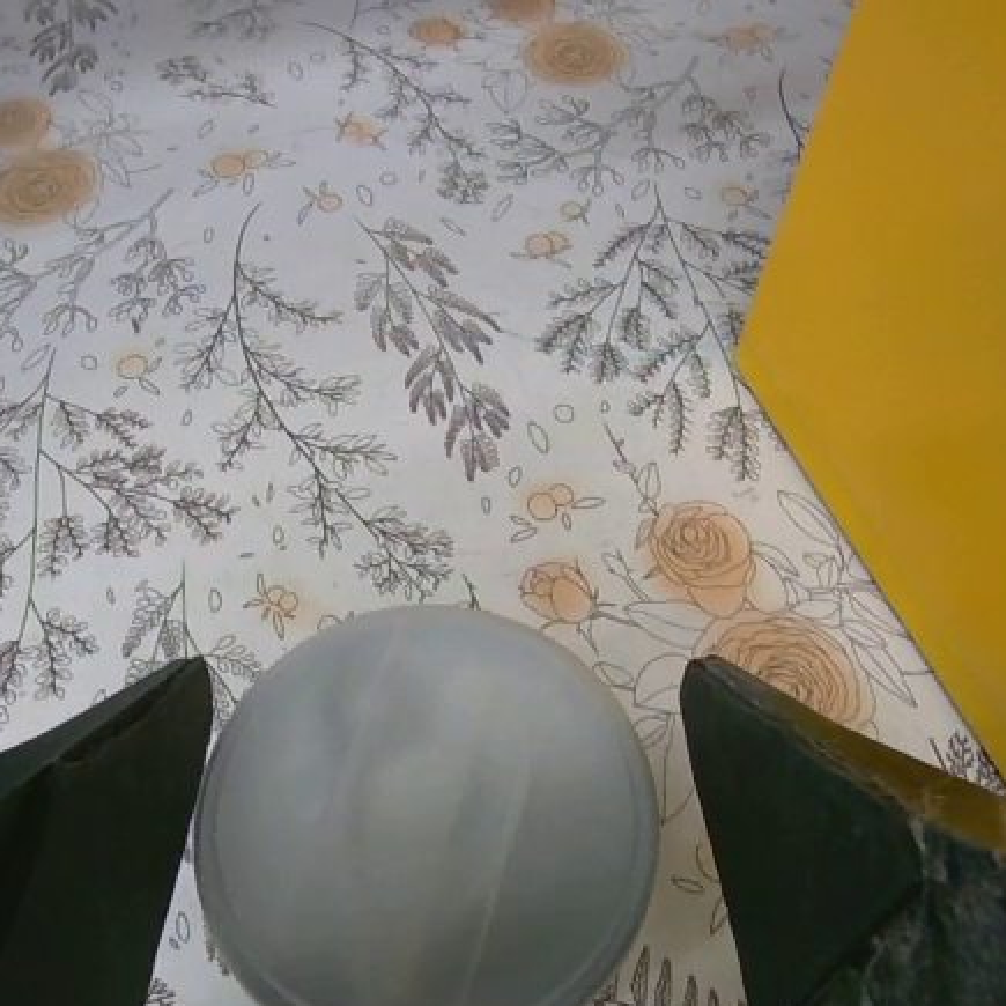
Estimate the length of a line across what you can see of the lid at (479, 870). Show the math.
Real size ≈ 6.7 cm
Edges: (230, 721), (623, 957)
Size in pixels = √((623 − 230)² + (957 − 721)²) = 458 px
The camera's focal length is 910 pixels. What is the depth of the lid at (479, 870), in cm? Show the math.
Distance from the camera = focal length × real size / size in pixels = 910 × 6.7 / 458 = 13.3 cm
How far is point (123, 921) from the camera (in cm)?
11.2
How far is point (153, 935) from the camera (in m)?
0.123
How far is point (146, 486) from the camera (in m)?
0.247
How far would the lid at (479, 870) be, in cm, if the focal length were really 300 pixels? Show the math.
Distance from the camera = focal length × real size / size in pixels = 300 × 6.7 / 458 = 4.4 cm
